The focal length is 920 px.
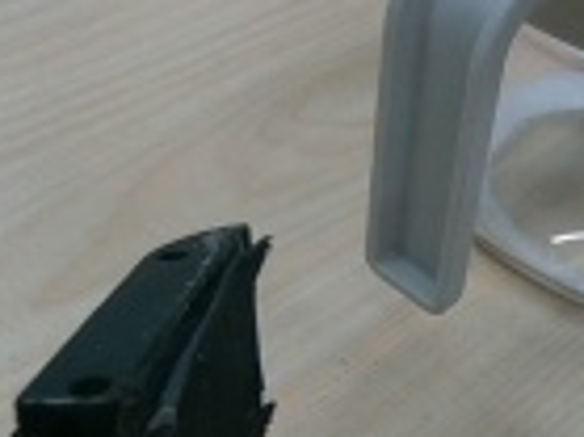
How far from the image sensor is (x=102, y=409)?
0.232 ft

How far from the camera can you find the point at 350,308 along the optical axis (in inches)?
8.26

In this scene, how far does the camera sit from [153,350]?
0.255ft

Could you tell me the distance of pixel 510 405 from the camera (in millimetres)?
187

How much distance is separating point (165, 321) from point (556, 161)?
181mm

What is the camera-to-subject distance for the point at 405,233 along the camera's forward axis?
0.17 metres

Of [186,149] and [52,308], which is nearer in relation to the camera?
[52,308]

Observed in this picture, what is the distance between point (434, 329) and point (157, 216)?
0.08 meters

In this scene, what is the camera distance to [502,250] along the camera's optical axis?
0.701 feet

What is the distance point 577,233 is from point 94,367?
170 millimetres

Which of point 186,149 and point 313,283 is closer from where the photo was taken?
point 313,283

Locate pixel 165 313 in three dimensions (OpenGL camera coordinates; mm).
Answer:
(-10, -8, -83)

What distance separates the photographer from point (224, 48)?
288 mm

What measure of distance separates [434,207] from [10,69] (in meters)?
0.16

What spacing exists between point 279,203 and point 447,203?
0.08 meters

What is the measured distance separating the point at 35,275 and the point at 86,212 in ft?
0.07

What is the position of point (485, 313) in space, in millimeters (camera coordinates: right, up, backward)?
(45, -22, -206)

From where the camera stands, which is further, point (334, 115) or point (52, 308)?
point (334, 115)

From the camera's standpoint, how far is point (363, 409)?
0.19 m

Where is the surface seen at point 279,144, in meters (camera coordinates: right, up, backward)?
(-0.002, 0.020, -0.253)

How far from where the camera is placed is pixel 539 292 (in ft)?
0.69
